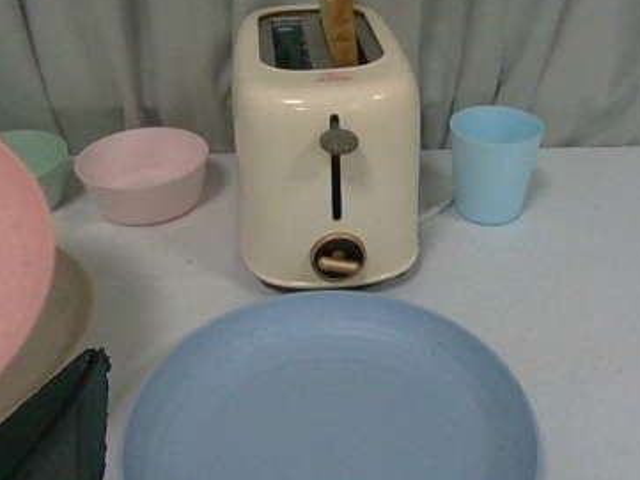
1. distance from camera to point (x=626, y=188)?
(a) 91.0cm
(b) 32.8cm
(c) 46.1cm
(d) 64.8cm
(d)
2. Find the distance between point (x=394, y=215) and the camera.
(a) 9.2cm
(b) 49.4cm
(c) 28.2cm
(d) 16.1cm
(b)
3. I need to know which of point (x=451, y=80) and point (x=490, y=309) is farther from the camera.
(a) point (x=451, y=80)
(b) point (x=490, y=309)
(a)
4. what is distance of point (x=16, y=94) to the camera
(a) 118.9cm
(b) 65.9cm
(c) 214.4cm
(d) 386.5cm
(b)
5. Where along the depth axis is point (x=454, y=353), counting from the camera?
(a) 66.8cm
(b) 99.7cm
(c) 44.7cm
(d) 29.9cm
(c)
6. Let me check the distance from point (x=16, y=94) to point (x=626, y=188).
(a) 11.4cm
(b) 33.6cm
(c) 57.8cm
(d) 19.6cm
(c)
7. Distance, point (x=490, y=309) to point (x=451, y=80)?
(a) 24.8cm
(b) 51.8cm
(a)
